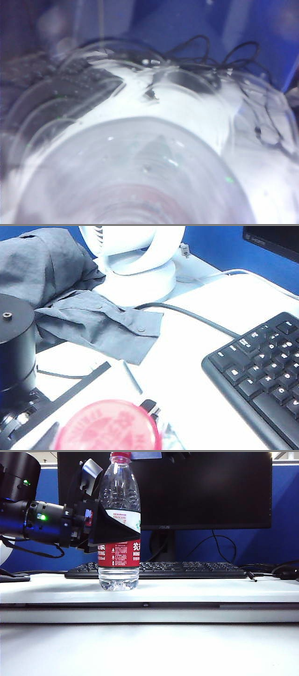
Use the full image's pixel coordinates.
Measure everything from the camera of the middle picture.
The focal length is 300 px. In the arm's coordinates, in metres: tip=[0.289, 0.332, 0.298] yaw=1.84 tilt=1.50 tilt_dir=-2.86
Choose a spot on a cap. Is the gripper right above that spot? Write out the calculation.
Cap: at (107, 435)
Spot straight below the gripper: (111, 427)
Offset right in the image ≈ 0.001 m
Offset up in the image ≈ -0.009 m
Image right, in the arm's axes = (cos(yaw), sin(yaw)) = (cos(1.84), sin(1.84)) = (-0.266, 0.964)
Image up, in the arm's axes = (-sin(yaw), cos(yaw)) = (-0.964, -0.266)
Move = offset right · image right + offset up · image up = 0.001 · (-0.266, 0.964) + (-0.009) · (-0.964, -0.266) = (0.008, 0.003) m
Goal = tip + move = (0.289, 0.332) + (0.008, 0.003) = (0.297, 0.335) m
Length of the move = √(0.008² + 0.003²) = 0.009 m
Lined up (within 0.02 m)? 0.009 < 0.02, so yes
